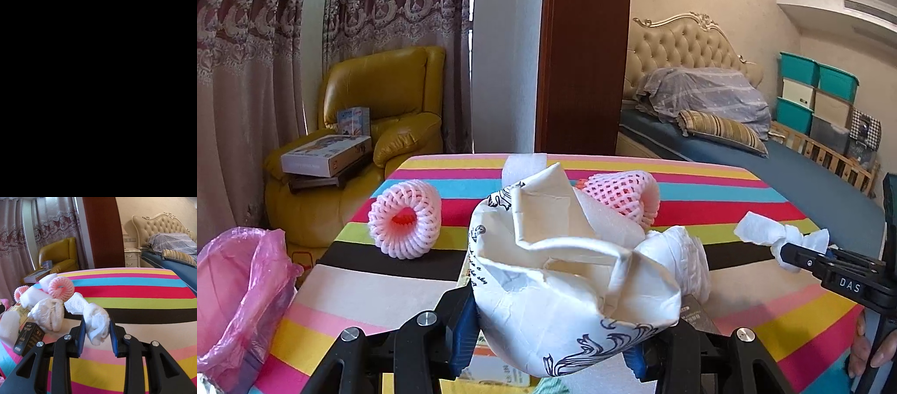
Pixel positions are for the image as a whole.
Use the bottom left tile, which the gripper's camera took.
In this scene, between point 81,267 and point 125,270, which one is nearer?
point 125,270

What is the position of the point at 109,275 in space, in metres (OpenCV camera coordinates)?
(0.044, -0.085, 0.379)

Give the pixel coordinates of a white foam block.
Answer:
(8, 327)

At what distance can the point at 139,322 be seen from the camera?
6.67 inches

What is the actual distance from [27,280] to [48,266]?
1.438 feet

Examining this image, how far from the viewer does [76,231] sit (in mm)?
1415

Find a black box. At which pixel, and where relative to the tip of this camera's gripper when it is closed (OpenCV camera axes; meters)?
[29,338], offset (-0.134, 0.045, 0.000)

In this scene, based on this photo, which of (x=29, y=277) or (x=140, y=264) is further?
(x=140, y=264)

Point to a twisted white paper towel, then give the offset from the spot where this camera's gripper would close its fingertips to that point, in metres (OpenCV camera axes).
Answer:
(93, 318), offset (-0.006, -0.013, -0.027)

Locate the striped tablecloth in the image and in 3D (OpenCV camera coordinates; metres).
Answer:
(143, 294), at (0.127, -0.004, 0.241)

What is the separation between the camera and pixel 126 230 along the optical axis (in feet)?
4.758

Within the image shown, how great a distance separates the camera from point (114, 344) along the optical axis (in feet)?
0.235

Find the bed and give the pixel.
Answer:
(181, 268)

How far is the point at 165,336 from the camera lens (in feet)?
0.418

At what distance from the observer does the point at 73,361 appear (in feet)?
0.409

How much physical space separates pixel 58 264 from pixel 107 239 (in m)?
0.723

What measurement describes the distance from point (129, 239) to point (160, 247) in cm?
68.1

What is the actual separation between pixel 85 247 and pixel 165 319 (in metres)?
1.633

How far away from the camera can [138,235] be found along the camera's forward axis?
1.451 m

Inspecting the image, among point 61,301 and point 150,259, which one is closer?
point 61,301

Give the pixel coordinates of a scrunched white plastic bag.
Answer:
[48,315]

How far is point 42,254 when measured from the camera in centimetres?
143.4

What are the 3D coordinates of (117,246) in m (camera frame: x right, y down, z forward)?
(0.157, -0.398, 0.673)
